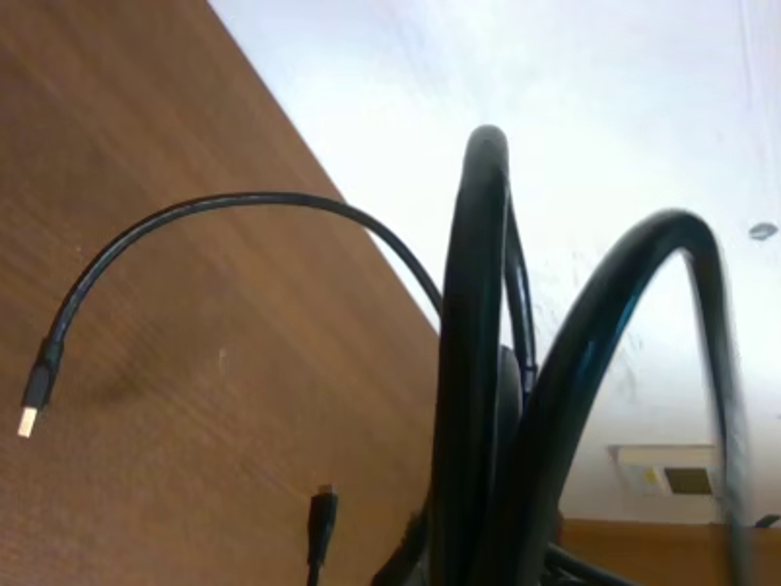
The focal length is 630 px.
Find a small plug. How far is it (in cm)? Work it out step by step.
Location: (41, 379)
Edges: (25, 437), (52, 342)
Apparent span = √((52 - 25)² + (437 - 342)²) = 99 px
Physical span ≈ 5.0 cm
Depth = focal length × physical span / apparent span = 630 × 5.0 / 99 = 31.8 cm
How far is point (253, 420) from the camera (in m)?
0.447
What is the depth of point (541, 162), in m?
0.482
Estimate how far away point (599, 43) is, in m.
0.398
